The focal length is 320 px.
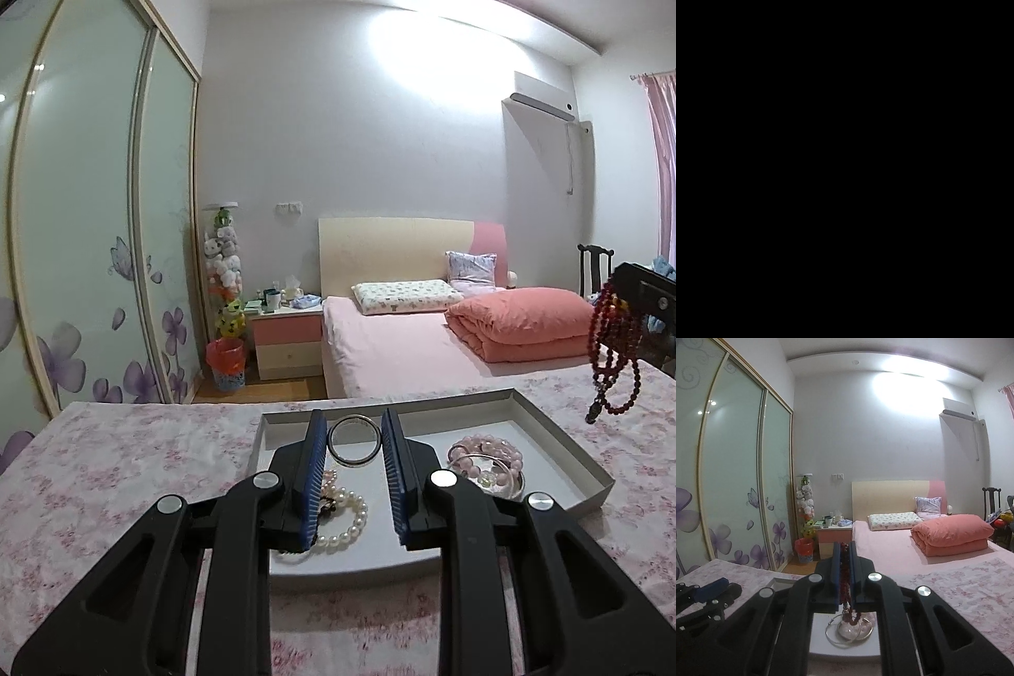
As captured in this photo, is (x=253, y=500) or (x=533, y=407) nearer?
(x=253, y=500)

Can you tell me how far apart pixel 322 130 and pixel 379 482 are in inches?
90.98

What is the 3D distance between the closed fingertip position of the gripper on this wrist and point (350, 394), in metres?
0.997

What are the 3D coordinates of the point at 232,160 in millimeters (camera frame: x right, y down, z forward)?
(-758, -1246, 1938)

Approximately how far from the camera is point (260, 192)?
2.039 meters

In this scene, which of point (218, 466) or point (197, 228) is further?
point (197, 228)

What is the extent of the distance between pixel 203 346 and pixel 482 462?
7.236 feet

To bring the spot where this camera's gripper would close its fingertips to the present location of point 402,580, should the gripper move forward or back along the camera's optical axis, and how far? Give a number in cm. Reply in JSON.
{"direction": "forward", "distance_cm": 5.2}

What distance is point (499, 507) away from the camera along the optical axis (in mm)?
69

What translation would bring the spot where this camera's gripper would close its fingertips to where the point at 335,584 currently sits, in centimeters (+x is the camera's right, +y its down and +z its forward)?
(-1.1, 13.6, 4.4)

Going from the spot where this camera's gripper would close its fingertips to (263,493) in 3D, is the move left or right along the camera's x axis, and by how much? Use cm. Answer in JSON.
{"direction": "left", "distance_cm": 2.5}

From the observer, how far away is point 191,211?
1.953 m

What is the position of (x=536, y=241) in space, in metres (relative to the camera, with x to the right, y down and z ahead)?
(1.737, -0.859, 2.356)

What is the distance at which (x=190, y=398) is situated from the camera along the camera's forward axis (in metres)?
1.841

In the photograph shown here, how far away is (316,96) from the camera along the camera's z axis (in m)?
1.844

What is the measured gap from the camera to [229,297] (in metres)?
2.068

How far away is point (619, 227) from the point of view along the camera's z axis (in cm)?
192.2

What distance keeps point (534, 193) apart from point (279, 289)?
91.25 inches

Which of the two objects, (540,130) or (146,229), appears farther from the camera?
(540,130)

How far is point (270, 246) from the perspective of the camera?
7.111 ft

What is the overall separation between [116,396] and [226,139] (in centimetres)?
183.7

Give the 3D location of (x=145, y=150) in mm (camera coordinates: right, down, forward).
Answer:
(-980, -933, 1197)

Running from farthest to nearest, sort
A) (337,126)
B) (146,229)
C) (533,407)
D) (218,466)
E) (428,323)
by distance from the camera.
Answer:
(337,126), (428,323), (146,229), (533,407), (218,466)

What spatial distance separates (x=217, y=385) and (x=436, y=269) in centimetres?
174.6

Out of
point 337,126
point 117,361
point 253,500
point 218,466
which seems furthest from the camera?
point 337,126

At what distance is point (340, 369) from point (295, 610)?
3.813ft

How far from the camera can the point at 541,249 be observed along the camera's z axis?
7.811 feet
